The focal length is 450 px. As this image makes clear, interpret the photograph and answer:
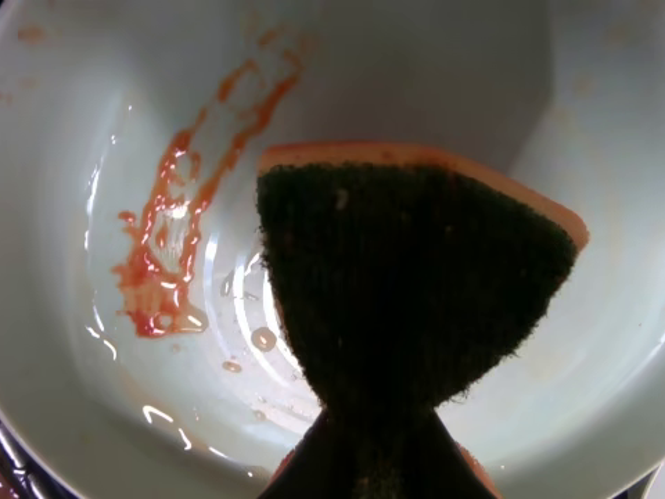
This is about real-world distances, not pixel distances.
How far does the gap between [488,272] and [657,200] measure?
74 millimetres

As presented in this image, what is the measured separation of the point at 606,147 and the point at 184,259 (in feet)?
0.335

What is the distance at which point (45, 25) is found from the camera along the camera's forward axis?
78 millimetres

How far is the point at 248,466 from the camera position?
0.465ft

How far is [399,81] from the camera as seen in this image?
9.3 cm

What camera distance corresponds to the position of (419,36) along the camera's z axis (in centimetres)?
8.8

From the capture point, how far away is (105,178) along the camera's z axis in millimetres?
98

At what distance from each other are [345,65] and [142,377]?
0.093m

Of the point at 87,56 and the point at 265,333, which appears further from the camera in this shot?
the point at 265,333

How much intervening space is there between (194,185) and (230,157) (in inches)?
0.40

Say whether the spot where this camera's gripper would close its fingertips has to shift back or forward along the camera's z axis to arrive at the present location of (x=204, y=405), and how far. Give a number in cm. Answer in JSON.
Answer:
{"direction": "forward", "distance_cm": 3.5}

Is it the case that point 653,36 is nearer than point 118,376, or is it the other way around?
point 653,36

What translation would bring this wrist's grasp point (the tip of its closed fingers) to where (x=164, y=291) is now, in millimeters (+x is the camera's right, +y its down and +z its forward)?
(-49, -24, 18)

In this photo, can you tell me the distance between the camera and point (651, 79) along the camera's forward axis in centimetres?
8.9

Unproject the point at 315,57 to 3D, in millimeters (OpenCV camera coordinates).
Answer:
(-3, -38, 90)

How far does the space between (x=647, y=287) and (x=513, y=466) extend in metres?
0.073

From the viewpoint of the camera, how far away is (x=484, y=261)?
63 millimetres

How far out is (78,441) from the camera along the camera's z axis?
0.114 metres

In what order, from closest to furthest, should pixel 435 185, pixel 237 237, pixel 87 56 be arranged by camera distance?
pixel 435 185 → pixel 87 56 → pixel 237 237

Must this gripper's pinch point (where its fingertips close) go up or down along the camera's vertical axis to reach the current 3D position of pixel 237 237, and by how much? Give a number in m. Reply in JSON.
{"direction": "up", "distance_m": 0.037}

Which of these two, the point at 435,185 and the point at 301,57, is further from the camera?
the point at 301,57

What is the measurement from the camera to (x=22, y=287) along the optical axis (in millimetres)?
101

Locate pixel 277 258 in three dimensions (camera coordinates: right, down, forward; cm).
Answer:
(-0.7, 0.1, 6.3)

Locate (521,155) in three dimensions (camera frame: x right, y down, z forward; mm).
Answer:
(44, -22, 100)

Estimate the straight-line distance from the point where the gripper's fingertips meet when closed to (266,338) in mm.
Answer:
38

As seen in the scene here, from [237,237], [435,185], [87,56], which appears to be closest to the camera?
[435,185]

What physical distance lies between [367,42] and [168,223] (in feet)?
0.192
